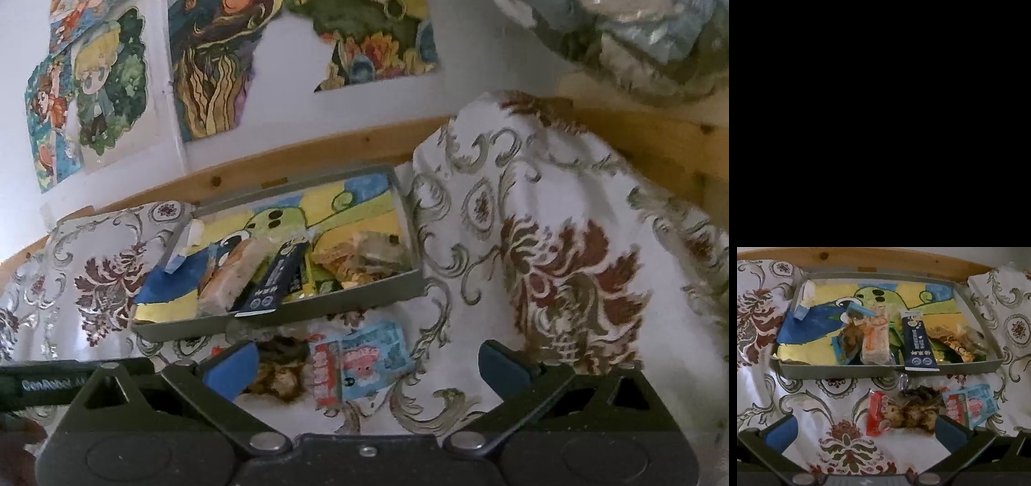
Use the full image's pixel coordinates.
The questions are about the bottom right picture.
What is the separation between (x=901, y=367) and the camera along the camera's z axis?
0.285 metres

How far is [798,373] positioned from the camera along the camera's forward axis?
277 mm

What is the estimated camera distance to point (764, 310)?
313 millimetres

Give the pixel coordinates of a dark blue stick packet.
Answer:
[917, 341]

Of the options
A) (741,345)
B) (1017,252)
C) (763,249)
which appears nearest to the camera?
(741,345)

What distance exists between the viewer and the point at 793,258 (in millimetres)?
435

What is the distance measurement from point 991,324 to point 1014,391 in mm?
147

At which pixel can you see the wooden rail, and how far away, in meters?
(836, 254), 0.455 meters

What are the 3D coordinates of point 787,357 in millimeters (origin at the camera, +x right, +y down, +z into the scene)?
(-132, -13, 274)

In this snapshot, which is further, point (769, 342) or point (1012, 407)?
point (1012, 407)

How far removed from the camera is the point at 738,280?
309 millimetres

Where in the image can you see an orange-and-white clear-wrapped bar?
(875, 341)

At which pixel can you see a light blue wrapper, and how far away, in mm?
(845, 349), 308 mm

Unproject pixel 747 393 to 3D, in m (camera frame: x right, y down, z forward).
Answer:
(-0.183, 0.037, 0.246)

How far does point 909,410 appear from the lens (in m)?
0.277

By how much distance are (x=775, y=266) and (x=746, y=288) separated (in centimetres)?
9.1

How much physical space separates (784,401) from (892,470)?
162 mm

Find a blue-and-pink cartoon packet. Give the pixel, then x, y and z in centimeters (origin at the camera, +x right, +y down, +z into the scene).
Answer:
(972, 404), at (13.6, 5.8, 30.5)

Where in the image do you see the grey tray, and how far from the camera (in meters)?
(836, 371), 0.284 meters

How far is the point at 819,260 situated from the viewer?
1.484ft

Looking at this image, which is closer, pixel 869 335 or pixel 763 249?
pixel 869 335

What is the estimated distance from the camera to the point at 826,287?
1.392 ft

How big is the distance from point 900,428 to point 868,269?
0.389 meters
